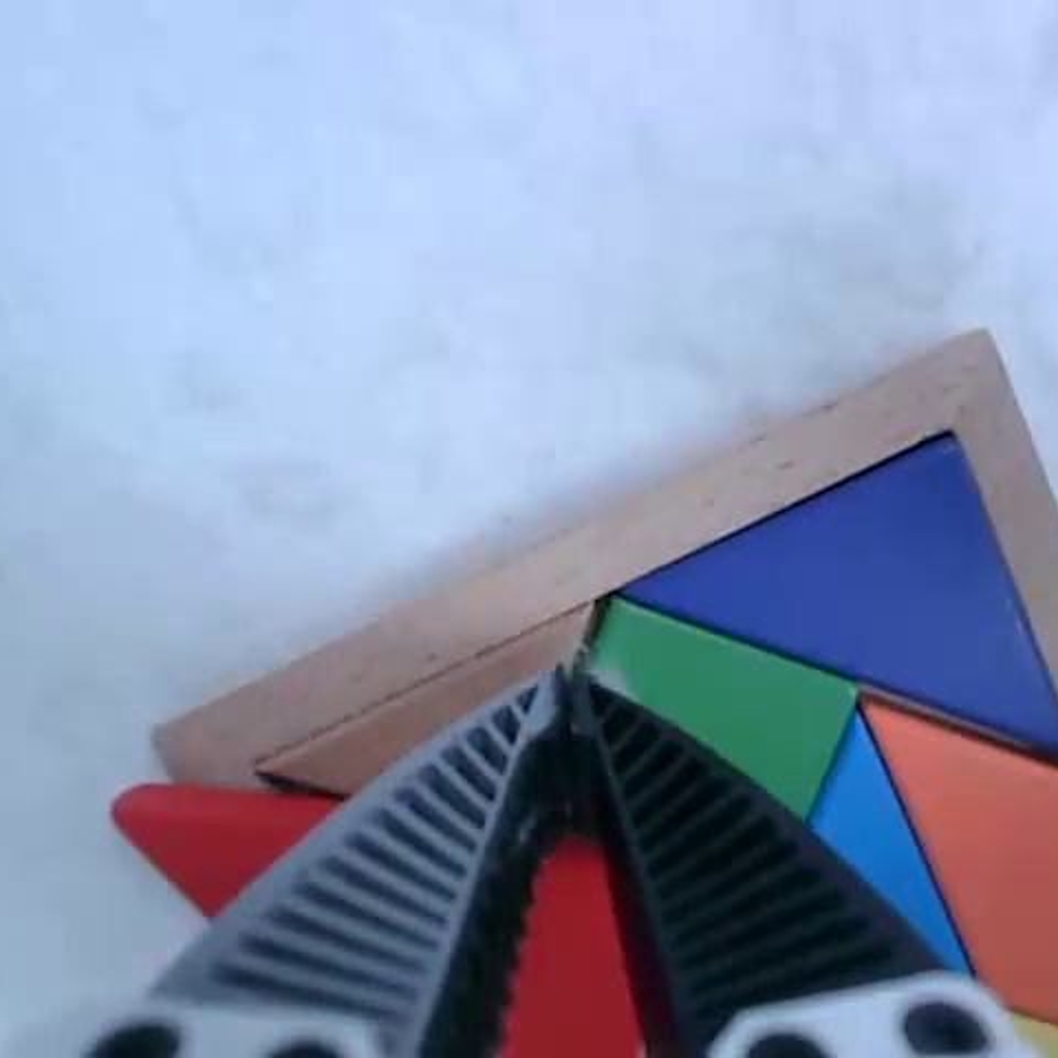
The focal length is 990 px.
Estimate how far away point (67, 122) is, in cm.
12.4
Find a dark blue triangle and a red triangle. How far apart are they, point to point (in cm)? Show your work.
Dark blue triangle: pixel (869, 574), depth: about 12.8 cm
Red triangle: pixel (197, 834), depth: about 12.8 cm
Gap in the image plane: about 9.2 cm
Depth gap = 12.8 - 12.8 = 0.0 cm
Straight-line distance = sqrt(gap in the image plane^2 + depth gap^2) = sqrt(9.2^2 + 0.0^2) = 9.2 cm
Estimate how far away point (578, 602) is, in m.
0.13
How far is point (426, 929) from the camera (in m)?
0.09
